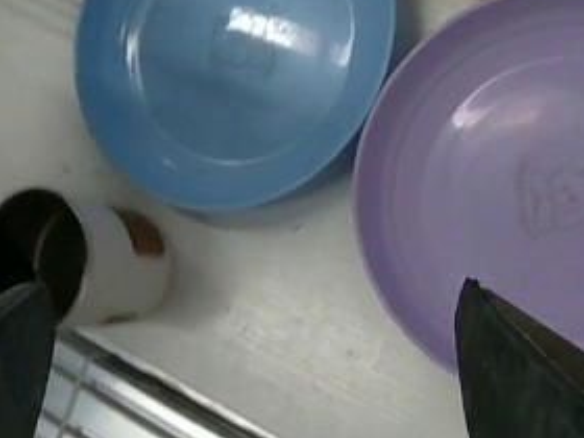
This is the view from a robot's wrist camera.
Calculate the distance from the purple plate at pixel (576, 176) to the spot at (489, 86). Report lengths in millimetres. Format: JSON -> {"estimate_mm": 63}
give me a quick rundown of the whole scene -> A blue plate and a purple plate, both empty, sit next to each other on a pale surface, with a white cup with a dark interior off to the left. Metal bars or wire rack show at the bottom left, and two dark gripper fingers come in from the lower edges.
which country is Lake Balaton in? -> Hungary
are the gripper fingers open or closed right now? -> Open
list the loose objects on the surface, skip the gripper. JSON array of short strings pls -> ["blue plate", "purple plate", "white cup"]
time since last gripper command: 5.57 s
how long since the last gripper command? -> 5.57 s
